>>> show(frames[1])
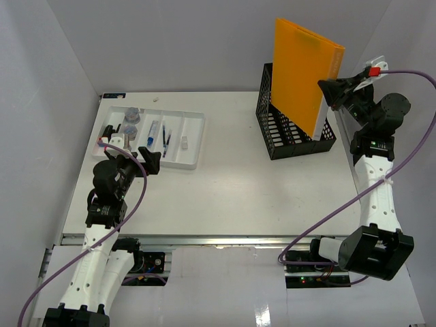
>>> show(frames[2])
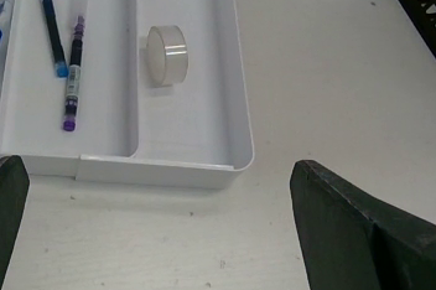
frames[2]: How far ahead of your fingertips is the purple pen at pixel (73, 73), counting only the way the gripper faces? 202 mm
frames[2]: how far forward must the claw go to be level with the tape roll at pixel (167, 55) 212 mm
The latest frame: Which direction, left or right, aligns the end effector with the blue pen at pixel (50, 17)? left
